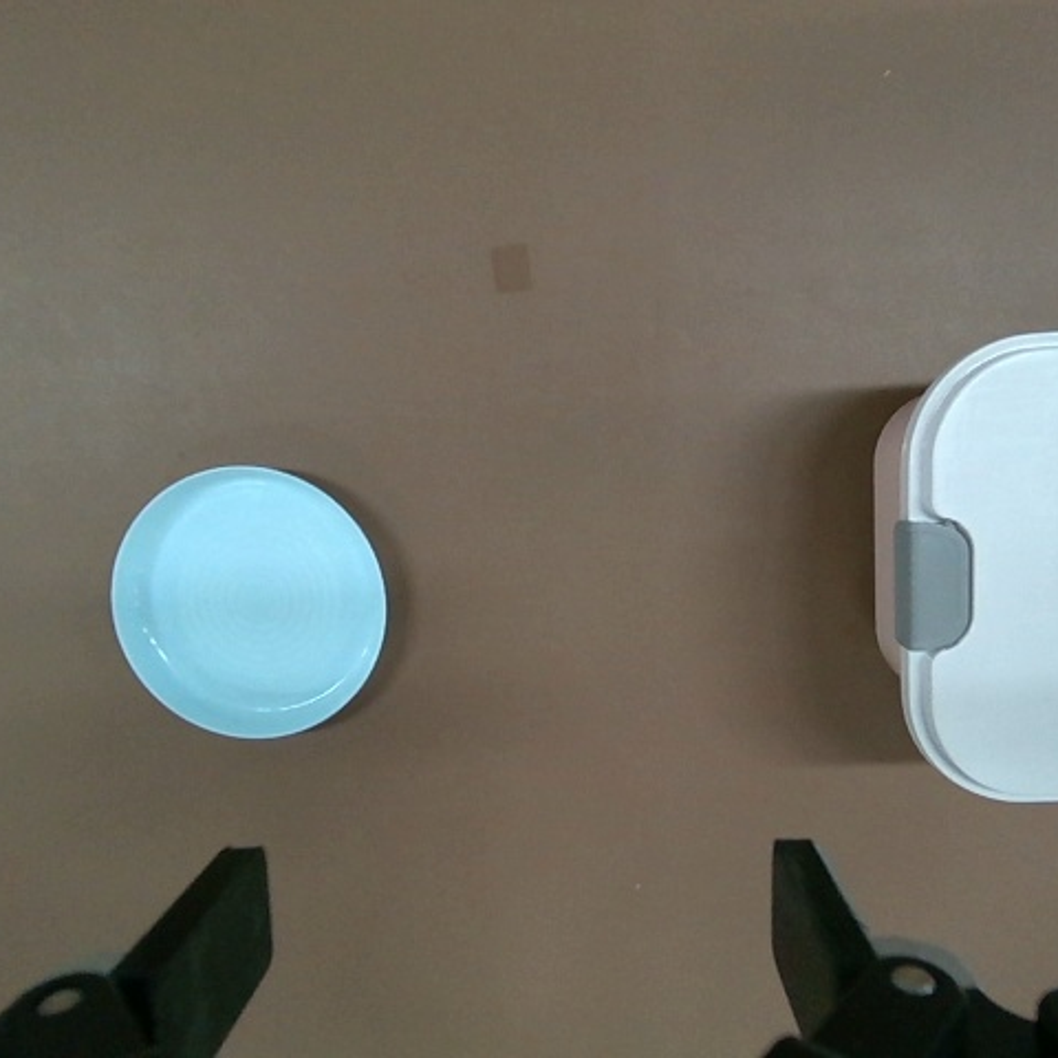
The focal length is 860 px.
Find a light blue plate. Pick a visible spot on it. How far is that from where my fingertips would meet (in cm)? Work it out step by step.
Where the fingertips would meet: pixel (526, 861), depth ≈ 16.4 cm
Light blue plate: pixel (247, 578), depth ≈ 58.4 cm
Forward = object depth − fingertip depth = 58.4 − 16.4 = 42.0 cm
Right of the fingertips ≈ -21.7 cm
Down from the fingertips ≈ -3.5 cm
Distance = √(forward² + right² + down²) = √(42.0² + (-21.7)² + (-3.5)²) = 47.4 cm
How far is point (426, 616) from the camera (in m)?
0.587
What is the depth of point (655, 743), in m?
0.596
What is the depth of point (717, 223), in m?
0.548
